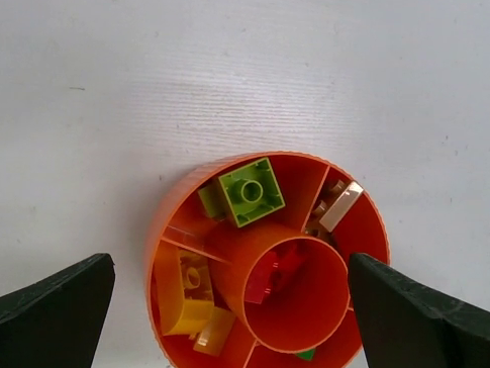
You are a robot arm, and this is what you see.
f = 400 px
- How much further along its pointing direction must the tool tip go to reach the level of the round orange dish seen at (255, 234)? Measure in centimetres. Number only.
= 5.2
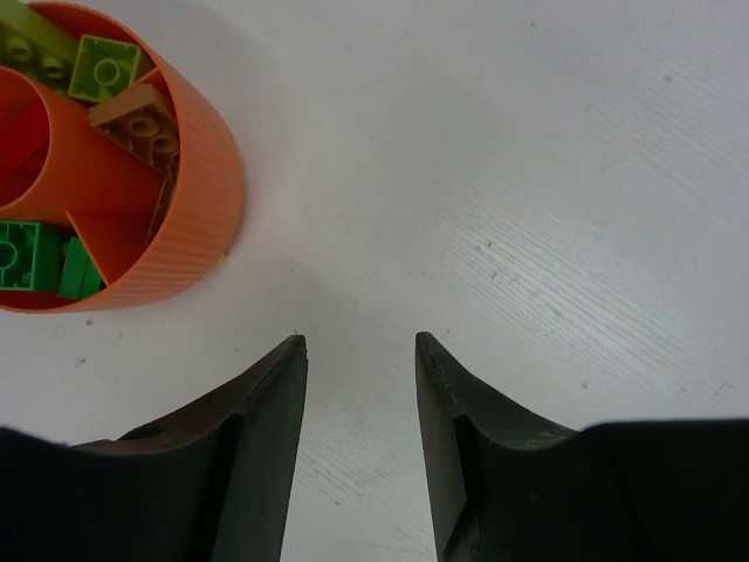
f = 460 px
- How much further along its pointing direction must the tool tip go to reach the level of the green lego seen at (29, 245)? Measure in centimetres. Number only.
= 7.4
